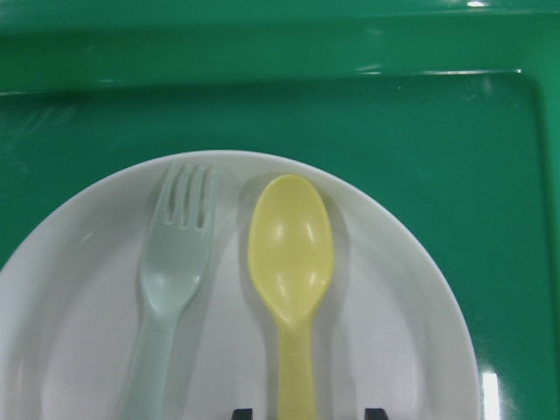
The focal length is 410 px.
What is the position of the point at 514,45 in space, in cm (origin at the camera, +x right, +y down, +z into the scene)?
(9.7, -6.8, 16.6)

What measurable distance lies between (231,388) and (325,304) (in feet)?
0.163

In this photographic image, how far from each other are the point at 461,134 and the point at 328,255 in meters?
0.080

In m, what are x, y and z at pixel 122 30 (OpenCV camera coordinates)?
(-0.059, -0.068, 0.151)

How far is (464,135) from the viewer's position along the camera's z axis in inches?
6.85

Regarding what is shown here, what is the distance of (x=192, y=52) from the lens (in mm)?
163

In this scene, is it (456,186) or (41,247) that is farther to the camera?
(456,186)

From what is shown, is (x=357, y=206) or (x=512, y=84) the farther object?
(x=512, y=84)

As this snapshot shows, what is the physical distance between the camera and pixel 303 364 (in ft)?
0.493

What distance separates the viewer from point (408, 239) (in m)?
0.148

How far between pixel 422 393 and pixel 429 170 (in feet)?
0.294

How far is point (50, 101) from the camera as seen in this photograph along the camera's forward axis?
174mm

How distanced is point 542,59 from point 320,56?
0.093 metres

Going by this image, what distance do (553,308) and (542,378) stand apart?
2.9cm

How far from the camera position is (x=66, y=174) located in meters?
0.172

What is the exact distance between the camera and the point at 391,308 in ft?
0.528

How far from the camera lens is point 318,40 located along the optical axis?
160 mm

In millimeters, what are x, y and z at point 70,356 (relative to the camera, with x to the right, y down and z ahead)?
(-83, 57, 161)

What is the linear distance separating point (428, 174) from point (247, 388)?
115mm

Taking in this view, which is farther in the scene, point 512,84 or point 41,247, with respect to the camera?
point 512,84

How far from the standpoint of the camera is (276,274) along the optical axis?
0.154 meters
